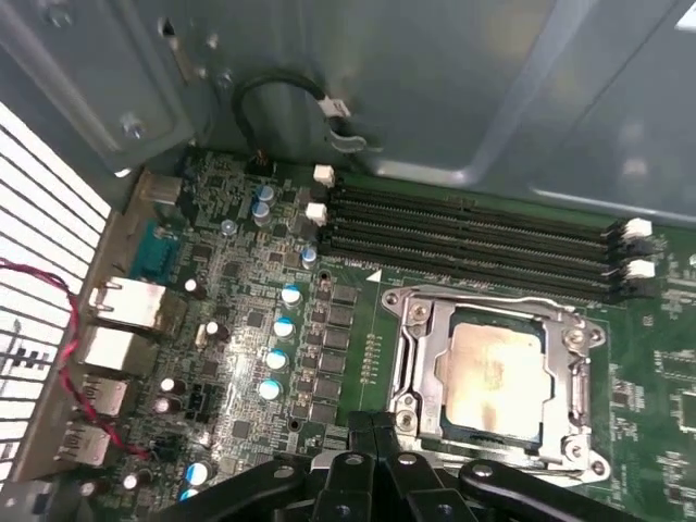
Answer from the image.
How far away from the viewer does the green motherboard at (x=250, y=359) sit?
around 186 mm
please estimate depth for the small capacitors at (x=281, y=326)
around 183 mm
Distance of the cpu cover at (x=419, y=348) from camera < 500 mm? Return a boolean.
true
Which of the point at (x=200, y=32) or the point at (x=224, y=368) is the shorter distance from the camera?
the point at (x=200, y=32)
